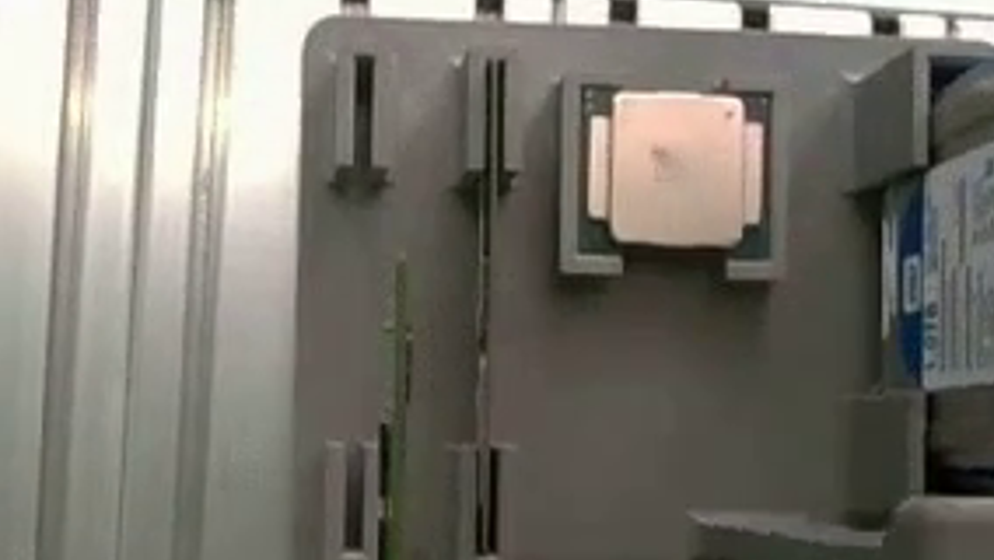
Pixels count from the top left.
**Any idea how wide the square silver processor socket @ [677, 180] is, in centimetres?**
4.9 centimetres

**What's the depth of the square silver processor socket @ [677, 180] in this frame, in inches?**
15.2 inches

